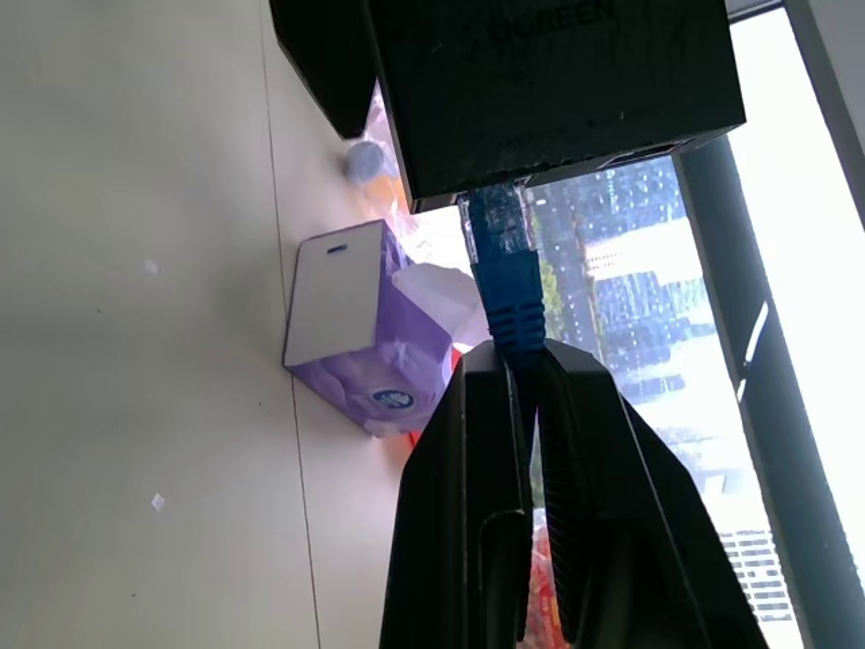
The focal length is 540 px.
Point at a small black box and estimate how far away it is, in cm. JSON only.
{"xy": [542, 91], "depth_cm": 7.4}
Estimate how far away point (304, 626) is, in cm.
25.8
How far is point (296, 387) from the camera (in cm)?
31.6
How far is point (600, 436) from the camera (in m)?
0.065
